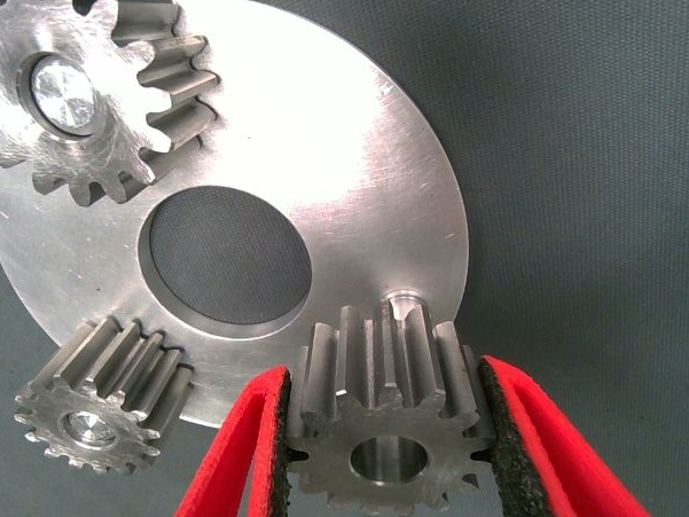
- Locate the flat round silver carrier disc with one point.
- (354, 159)
